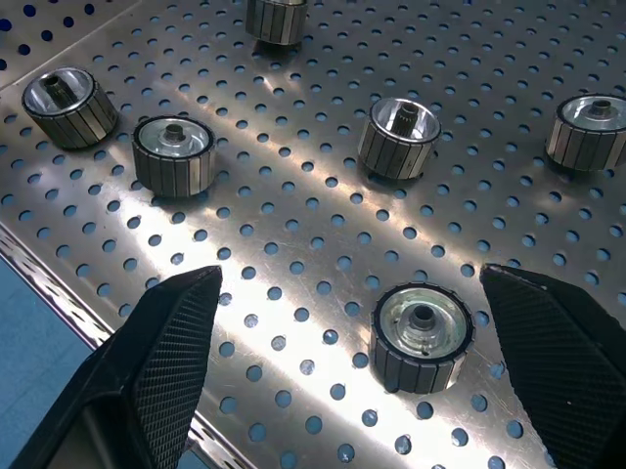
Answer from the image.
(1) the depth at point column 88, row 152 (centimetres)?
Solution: It's 20.8 cm away.
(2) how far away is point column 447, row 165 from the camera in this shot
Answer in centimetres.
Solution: That's 21.0 cm.
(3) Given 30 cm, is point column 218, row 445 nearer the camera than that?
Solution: Yes.
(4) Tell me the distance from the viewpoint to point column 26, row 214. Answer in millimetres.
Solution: It's about 191 mm away.
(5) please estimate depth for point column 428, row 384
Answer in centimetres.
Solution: About 14.1 cm.
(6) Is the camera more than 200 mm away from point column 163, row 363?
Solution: No.
